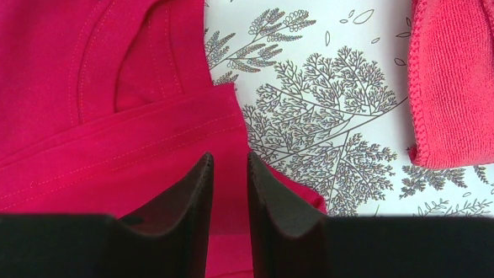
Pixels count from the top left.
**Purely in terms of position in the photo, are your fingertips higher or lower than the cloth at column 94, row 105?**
lower

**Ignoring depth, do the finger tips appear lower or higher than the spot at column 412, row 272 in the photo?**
higher

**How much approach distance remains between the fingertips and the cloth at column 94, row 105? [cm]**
3.7 centimeters

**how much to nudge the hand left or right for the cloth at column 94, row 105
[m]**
left: 0.073 meters

